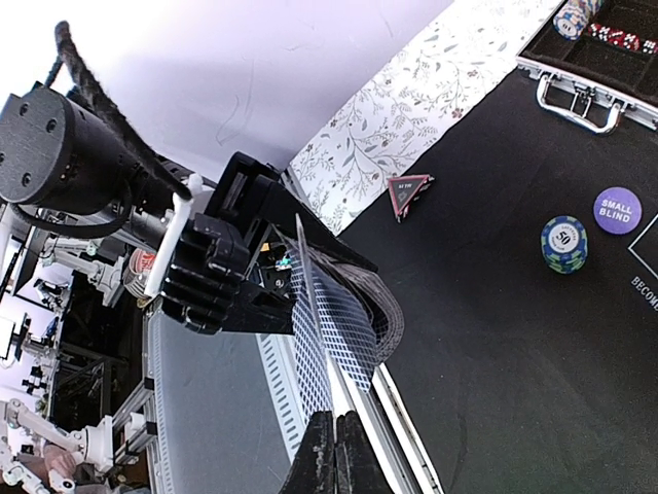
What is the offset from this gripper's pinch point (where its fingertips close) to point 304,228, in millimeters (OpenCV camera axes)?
(-15, -61, 95)

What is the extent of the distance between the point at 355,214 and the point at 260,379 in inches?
10.40

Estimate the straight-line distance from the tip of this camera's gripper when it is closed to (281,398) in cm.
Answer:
36.4

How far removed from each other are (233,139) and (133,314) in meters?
3.468

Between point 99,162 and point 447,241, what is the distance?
1.051ft

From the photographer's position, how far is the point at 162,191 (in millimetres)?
184

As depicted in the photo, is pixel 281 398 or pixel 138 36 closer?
pixel 281 398

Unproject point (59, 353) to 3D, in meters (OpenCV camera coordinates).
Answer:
(-2.447, 0.975, 2.396)

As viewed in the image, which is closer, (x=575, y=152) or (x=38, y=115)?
(x=38, y=115)

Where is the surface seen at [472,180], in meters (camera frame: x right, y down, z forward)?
(0.157, -0.071, 0.363)

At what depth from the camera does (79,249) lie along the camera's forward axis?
3.538 feet

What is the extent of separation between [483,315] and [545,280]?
66 mm

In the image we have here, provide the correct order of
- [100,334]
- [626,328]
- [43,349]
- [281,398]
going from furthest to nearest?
[100,334], [43,349], [281,398], [626,328]

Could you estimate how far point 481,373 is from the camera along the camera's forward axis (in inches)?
10.85

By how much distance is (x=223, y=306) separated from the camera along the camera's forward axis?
11.0cm

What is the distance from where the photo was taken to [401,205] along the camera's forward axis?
15.99 inches

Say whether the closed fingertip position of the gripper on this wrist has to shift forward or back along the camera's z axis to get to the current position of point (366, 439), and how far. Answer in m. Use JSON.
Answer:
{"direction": "back", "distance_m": 0.019}

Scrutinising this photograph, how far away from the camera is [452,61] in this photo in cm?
46.1

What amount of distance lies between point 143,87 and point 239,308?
1.792 feet

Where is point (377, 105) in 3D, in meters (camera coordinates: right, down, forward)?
(0.077, -0.228, 0.539)

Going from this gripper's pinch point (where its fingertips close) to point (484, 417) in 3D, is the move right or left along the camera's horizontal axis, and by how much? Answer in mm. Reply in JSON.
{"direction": "right", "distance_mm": 130}

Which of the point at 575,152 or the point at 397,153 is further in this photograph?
the point at 397,153

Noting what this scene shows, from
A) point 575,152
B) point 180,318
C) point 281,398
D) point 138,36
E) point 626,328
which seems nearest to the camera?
point 180,318

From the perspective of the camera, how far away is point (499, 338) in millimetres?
278

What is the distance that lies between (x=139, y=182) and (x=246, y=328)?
0.106 m

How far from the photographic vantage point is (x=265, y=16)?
51.6 centimetres

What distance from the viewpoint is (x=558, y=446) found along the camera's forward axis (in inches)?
7.96
